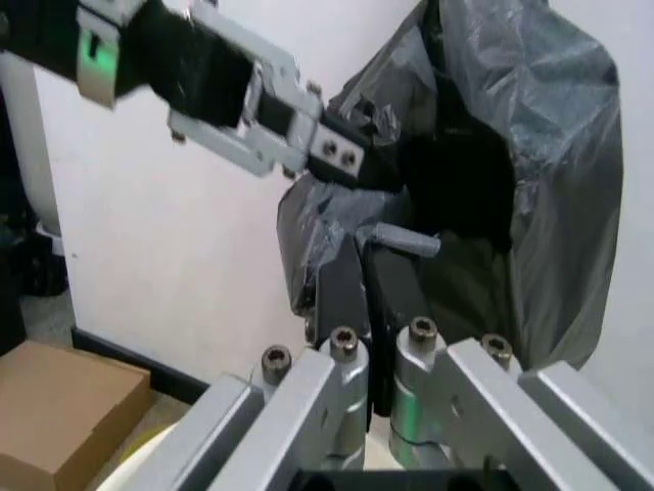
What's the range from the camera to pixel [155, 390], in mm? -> 684 mm.
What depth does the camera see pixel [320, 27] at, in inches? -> 16.0 in.
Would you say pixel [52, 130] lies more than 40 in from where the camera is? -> No.
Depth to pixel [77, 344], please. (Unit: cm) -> 75.1 cm.
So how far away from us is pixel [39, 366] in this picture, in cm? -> 63.6 cm.
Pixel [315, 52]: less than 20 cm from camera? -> No.
